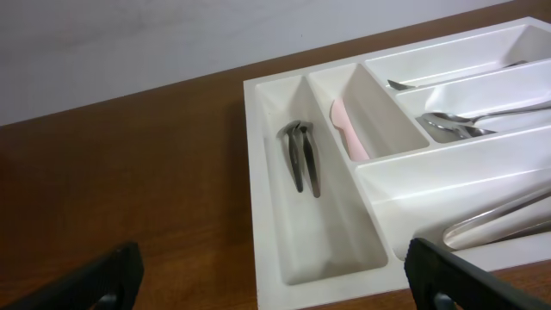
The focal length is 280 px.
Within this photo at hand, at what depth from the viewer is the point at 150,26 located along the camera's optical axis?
52.1 cm

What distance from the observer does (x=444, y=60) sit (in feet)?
1.35

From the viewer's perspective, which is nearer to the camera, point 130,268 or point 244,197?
point 130,268

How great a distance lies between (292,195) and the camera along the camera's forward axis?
11.92 inches

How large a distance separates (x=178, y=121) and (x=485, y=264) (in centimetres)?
43.4

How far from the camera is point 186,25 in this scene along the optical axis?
0.53 m

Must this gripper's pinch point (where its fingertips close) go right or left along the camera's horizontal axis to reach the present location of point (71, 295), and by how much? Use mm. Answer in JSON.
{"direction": "left", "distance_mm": 46}

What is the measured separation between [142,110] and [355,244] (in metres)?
0.46

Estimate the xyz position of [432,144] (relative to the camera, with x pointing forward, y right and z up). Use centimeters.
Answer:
(25.9, 14.5, 1.1)

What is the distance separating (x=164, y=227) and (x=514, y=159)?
0.36 meters

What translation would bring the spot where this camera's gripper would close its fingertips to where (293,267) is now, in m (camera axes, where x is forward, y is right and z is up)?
(0.148, 0.015, -0.064)

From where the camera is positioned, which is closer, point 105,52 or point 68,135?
point 68,135

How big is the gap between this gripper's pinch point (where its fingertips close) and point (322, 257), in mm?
166

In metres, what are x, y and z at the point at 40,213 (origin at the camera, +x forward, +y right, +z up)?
(0.358, -0.306, -0.076)

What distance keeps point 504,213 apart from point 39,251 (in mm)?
477

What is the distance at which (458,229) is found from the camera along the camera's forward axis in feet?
0.78

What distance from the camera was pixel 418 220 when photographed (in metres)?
0.26

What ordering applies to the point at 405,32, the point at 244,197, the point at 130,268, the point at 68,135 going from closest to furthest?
1. the point at 130,268
2. the point at 244,197
3. the point at 68,135
4. the point at 405,32

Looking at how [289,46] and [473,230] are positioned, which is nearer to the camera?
[473,230]

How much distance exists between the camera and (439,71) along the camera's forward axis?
421 mm

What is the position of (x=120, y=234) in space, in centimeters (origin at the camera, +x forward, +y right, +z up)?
(30.9, -17.4, -8.8)

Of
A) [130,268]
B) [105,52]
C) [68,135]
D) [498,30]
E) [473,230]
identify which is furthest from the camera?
[105,52]

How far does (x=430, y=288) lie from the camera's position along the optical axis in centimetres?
8.2

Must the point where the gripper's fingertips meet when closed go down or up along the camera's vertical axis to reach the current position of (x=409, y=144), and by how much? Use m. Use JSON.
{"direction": "up", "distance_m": 0.046}

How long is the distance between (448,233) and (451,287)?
7.63 inches

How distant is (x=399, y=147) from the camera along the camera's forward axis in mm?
309

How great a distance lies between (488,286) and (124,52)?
0.63 m
